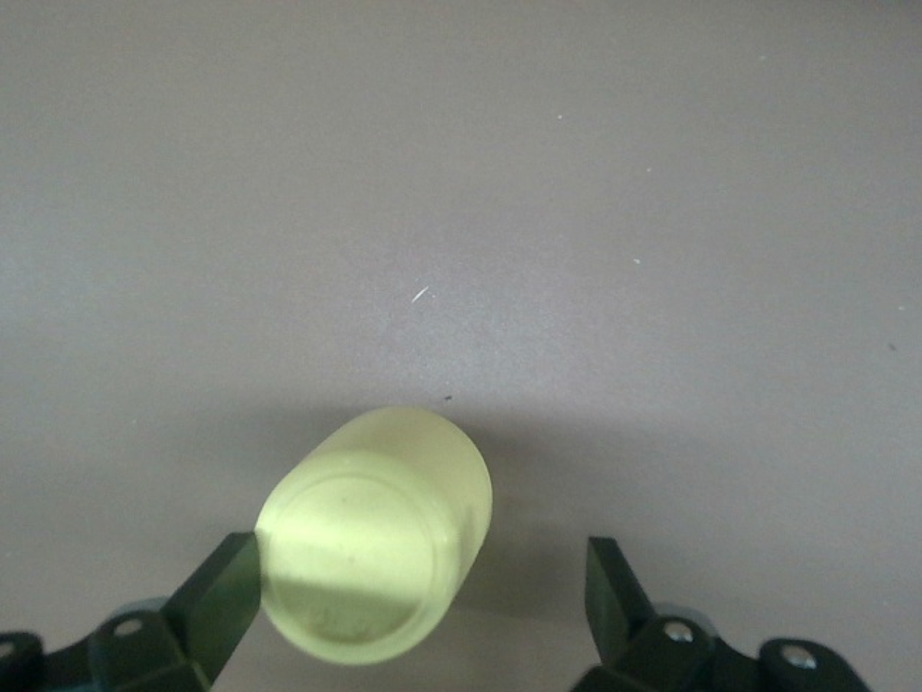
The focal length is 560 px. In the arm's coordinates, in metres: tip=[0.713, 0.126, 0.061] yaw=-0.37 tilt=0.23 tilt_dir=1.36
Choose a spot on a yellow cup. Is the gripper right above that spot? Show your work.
Yellow cup: pixel (376, 548)
Where the gripper would land: (427, 551)
Error right in the picture ~ -0.012 m
Error up in the picture ~ 0.005 m
Picture right, in the arm's axes = (cos(yaw), sin(yaw)) = (cos(-0.37), sin(-0.37)) = (0.932, -0.362)
Picture up, in the arm's axes = (-sin(yaw), cos(yaw)) = (0.362, 0.932)
Move = error right * picture right + error up * picture up = -0.012 * (0.932, -0.362) + 0.005 * (0.362, 0.932) = (-0.009, 0.009) m
New position = tip + move = (0.713, 0.126) + (-0.009, 0.009) = (0.704, 0.135) m
Distance to move = sqrt((-0.009)**2 + 0.009**2) = 0.013 m
Lined up (within 0.02 m)? 0.013 < 0.02, so yes
